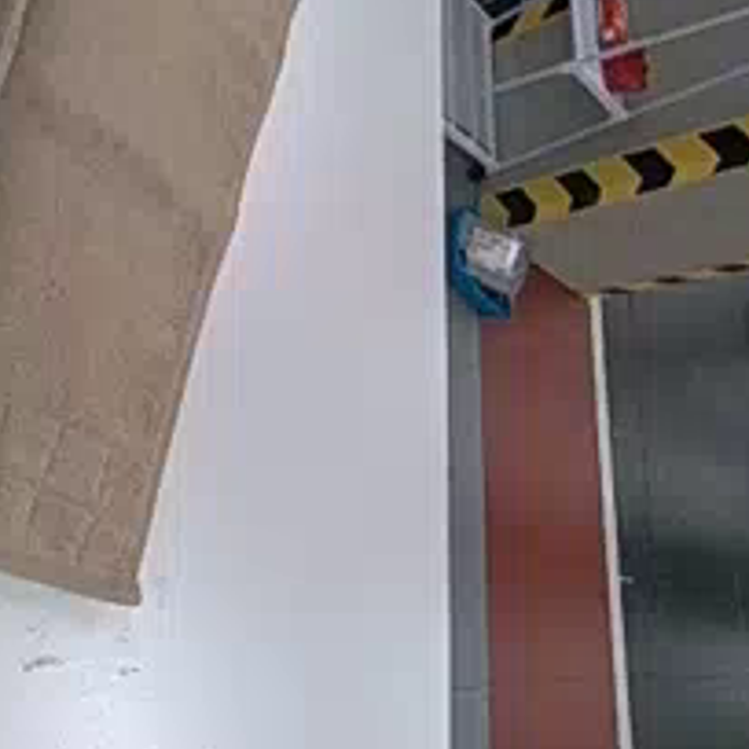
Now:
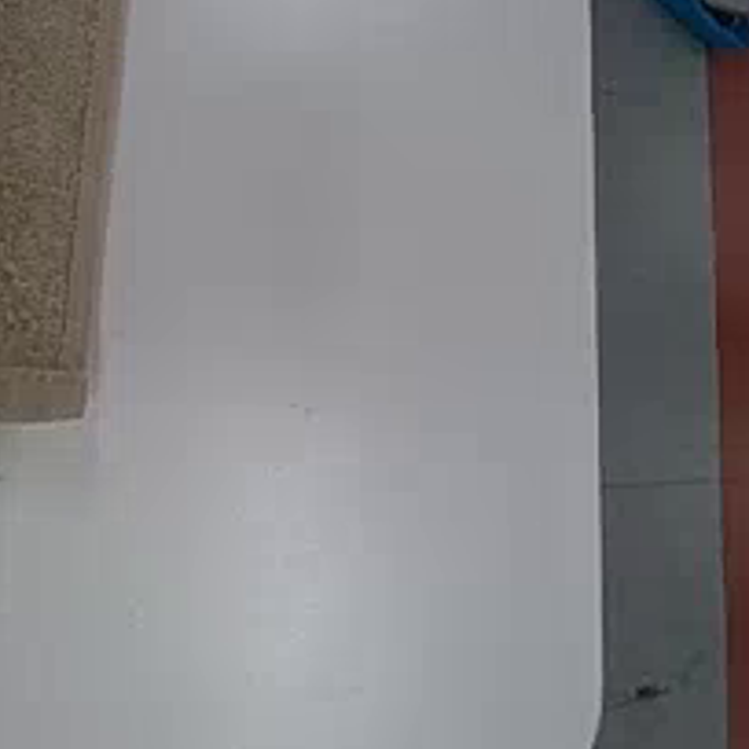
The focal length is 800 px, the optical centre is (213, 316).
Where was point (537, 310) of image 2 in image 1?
[417, 561]
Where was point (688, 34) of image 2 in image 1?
[466, 302]
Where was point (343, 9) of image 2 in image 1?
[322, 367]
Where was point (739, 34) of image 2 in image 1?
[502, 308]
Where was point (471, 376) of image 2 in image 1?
[381, 605]
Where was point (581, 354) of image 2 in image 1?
[440, 591]
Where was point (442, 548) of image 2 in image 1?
[364, 725]
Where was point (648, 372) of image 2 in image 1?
hidden
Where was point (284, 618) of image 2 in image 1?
out of view
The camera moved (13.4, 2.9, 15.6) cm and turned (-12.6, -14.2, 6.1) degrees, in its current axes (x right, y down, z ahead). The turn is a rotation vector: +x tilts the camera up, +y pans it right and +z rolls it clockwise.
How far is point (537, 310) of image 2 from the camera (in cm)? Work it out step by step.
In image 1: (417, 561)
Lens distortion: small
Corrected for the turn = (417, 561) rotated by (12.6, 14.2, -6.1) degrees = (652, 358)
Parallax in x = 652 - 537 = 115 px
Pixels from centre = 652 - 213 = 439 px
Depth = (focal length · move right - pixels from centre · move ahead) / parallax = (800 · 13.4 - 439 · 15.6) / 115 = (10720 - 6848.4) / 115 = 3871.6 / 115 = 33.7 cm
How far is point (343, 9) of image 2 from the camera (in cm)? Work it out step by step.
In image 1: (322, 367)
Lens distortion: small
Corrected for the turn = (322, 367) rotated by (12.6, 14.2, -6.1) degrees = (534, 163)
Parallax in x = 534 - 343 = 191 px
Pixels from centre = 534 - 213 = 321 px
Depth = (focal length · move right - pixels from centre · move ahead) / parallax = (800 · 13.4 - 321 · 15.6) / 191 = (10720 - 5007.6) / 191 = 5712.4 / 191 = 29.9 cm
